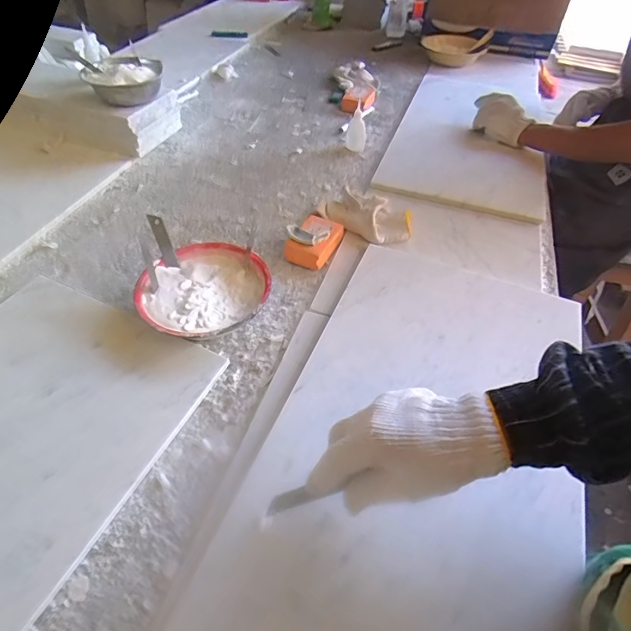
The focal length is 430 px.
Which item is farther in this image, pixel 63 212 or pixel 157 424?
pixel 63 212

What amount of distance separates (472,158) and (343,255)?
1.335 ft

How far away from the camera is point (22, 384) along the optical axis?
1.522 ft

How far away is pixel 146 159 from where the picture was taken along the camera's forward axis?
0.82 metres

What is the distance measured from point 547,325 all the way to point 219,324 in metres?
0.42

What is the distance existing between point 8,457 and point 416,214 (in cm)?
62.7

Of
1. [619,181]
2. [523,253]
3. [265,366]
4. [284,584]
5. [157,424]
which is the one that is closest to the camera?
[284,584]

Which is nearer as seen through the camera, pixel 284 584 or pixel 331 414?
pixel 284 584

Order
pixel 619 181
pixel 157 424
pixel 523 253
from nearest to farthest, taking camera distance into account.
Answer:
pixel 157 424 → pixel 523 253 → pixel 619 181

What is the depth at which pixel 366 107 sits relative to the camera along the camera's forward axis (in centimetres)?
99.3

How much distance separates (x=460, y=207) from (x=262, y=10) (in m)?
1.18

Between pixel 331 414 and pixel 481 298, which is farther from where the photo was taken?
pixel 481 298

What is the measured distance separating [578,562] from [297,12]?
1702mm

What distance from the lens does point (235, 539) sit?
37.5 cm

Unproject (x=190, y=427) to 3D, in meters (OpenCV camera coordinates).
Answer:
(-0.134, 0.121, 0.460)

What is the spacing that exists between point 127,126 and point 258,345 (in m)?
0.51

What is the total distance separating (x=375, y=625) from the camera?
0.34 metres

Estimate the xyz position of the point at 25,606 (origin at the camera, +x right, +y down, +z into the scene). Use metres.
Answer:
(-0.235, 0.237, 0.346)

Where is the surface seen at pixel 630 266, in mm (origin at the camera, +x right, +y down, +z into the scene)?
(693, -109, 938)

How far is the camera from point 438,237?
26.85 inches

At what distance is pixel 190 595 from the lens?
0.35 metres

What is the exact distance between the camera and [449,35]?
126.3 cm

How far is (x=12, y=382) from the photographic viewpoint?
0.46 m
